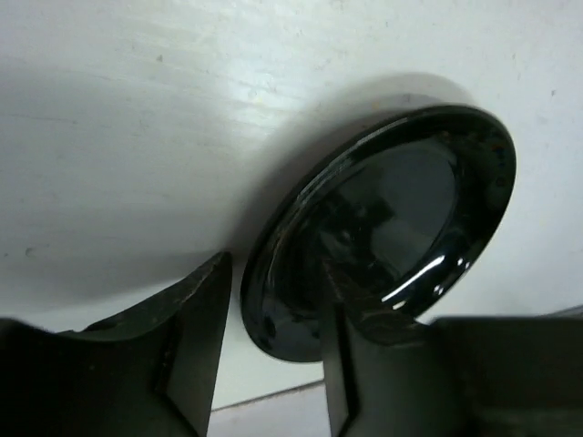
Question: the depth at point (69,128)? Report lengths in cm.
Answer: 9.8 centimeters.

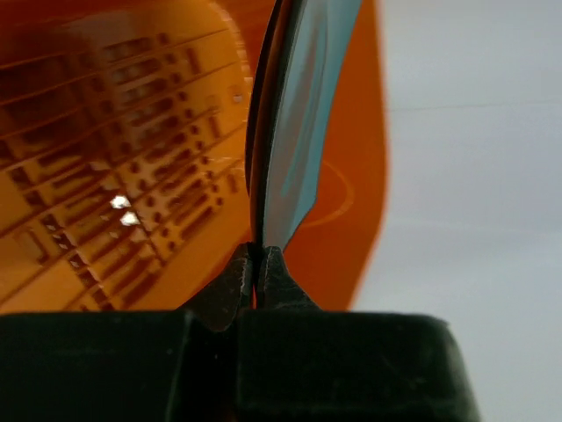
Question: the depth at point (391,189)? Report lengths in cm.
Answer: 78.0 centimeters.

